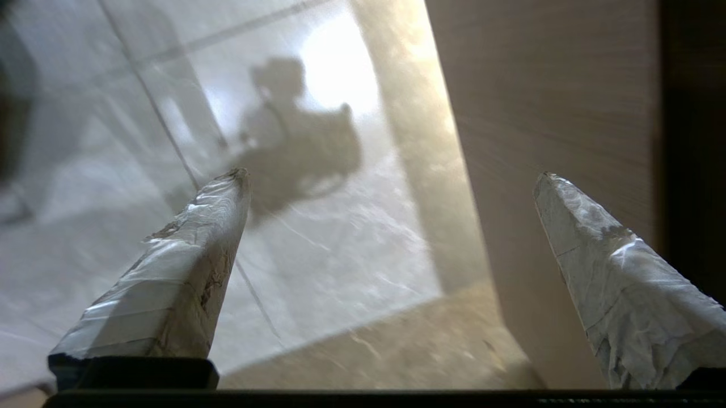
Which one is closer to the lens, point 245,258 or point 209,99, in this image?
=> point 209,99
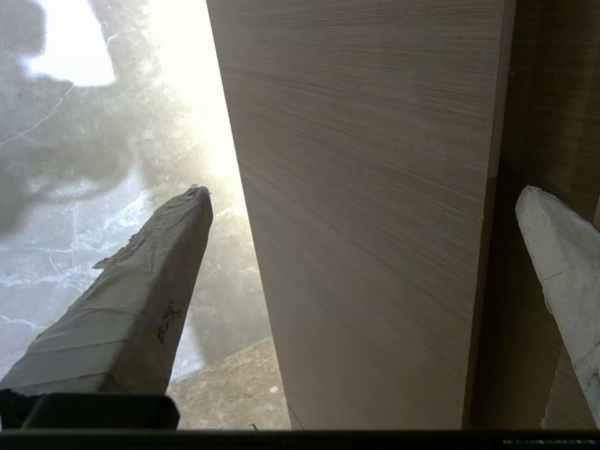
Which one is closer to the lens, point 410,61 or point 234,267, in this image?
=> point 410,61
